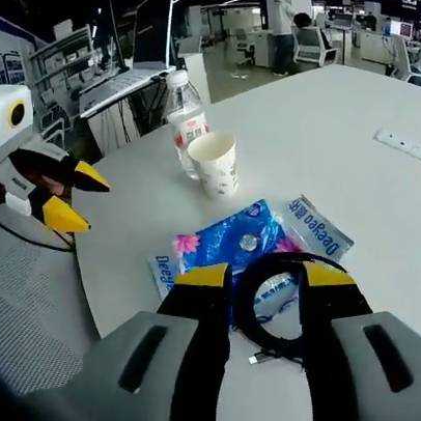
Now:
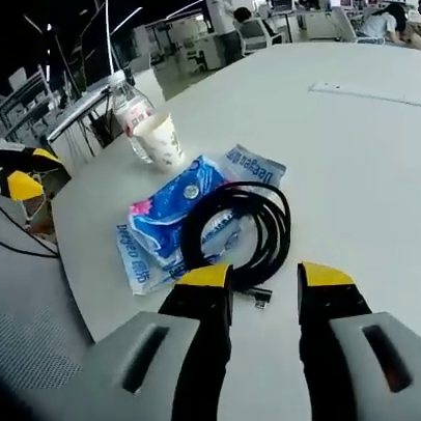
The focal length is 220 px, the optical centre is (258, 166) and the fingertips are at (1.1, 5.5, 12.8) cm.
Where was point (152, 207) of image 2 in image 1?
[200, 246]
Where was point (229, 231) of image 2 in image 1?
[285, 296]
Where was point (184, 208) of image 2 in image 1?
[238, 261]
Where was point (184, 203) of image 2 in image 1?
[239, 254]
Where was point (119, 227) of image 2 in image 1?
[158, 259]
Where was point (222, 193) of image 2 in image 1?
[286, 258]
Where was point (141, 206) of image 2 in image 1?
[187, 241]
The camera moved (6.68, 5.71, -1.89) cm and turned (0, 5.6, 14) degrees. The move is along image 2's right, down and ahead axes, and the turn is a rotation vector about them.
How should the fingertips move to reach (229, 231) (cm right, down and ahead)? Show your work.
In image 1: (285, 296)
Lens distortion: too large to triangulate
Depth by eye ≈ 21.0 cm
Right of the camera ≈ -2.9 cm
Down from the camera ≈ 6.5 cm
From the fingertips = (right, down, depth) - fingertips = (-2.9, 6.5, 21.0) - (1.1, 5.5, 12.8) = (-4.0, 1.0, 8.2) cm
Would closing now pinch that exact spot? no
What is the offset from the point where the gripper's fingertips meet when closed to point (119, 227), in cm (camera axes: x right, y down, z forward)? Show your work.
In image 1: (158, 259)
Lens distortion: too large to triangulate
Depth by eye ≈ 22.4 cm
Right of the camera ≈ -17.2 cm
Down from the camera ≈ 7.6 cm
From the fingertips = (right, down, depth) - fingertips = (-17.2, 7.6, 22.4) - (1.1, 5.5, 12.8) = (-18.3, 2.1, 9.6) cm
Would closing now pinch that exact spot? no
